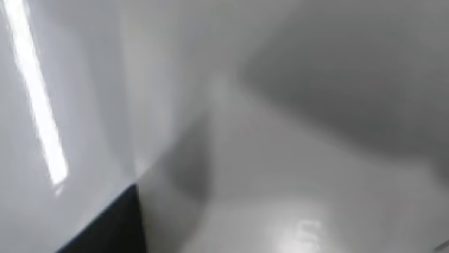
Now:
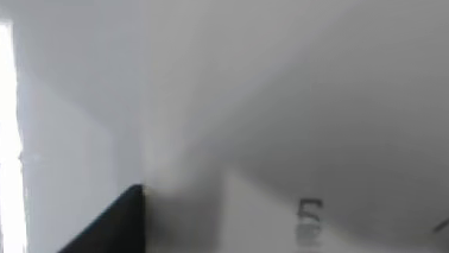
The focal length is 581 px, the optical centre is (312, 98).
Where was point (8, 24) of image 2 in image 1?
out of view
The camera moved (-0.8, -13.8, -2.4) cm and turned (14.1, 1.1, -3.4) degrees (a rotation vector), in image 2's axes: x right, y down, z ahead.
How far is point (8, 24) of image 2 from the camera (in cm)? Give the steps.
In image 1: out of view, so can't triangulate
Depth ≈ 14.5 cm
